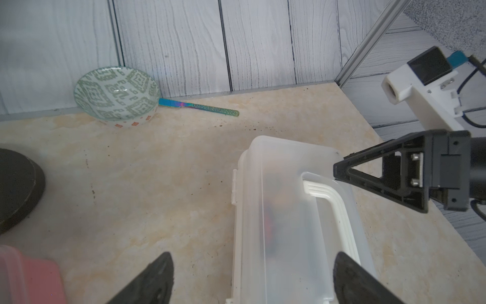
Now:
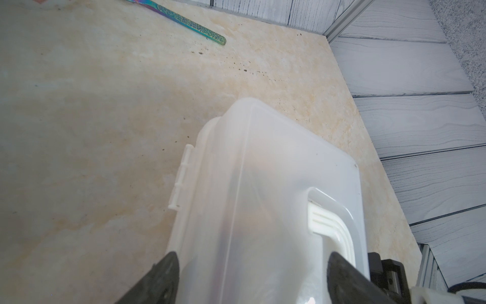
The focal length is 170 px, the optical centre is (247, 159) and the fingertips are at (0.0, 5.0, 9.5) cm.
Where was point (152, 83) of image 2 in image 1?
[187, 152]
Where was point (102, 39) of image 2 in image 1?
[163, 132]
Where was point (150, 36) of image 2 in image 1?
[189, 123]
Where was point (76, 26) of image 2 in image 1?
[150, 129]
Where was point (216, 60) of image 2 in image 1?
[231, 128]
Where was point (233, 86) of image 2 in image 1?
[244, 142]
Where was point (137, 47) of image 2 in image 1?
[181, 132]
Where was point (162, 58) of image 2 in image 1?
[195, 135]
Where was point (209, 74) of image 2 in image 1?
[226, 138]
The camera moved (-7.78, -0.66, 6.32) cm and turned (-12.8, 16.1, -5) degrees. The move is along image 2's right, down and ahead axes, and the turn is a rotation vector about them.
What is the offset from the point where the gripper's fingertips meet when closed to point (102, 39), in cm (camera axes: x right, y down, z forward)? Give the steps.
In image 1: (163, 132)
Lens distortion: small, but non-square pixels can throw off triangulation
Estimated depth ≈ 18.9 cm
Right of the camera ≈ -16.1 cm
Down from the camera ≈ -12.5 cm
From the fingertips = (right, down, depth) - fingertips = (-16.1, -12.5, 18.9) - (0.0, 5.0, 9.5) = (-16.1, -17.5, 9.4) cm
Between the fingers? no
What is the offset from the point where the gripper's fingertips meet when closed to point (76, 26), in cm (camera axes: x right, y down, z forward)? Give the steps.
In image 1: (150, 129)
Lens distortion: small, but non-square pixels can throw off triangulation
Estimated depth ≈ 17.8 cm
Right of the camera ≈ -18.0 cm
Down from the camera ≈ -13.0 cm
From the fingertips = (right, down, depth) - fingertips = (-18.0, -13.0, 17.8) - (0.0, 5.0, 9.5) = (-18.0, -18.0, 8.3) cm
Between the fingers? no
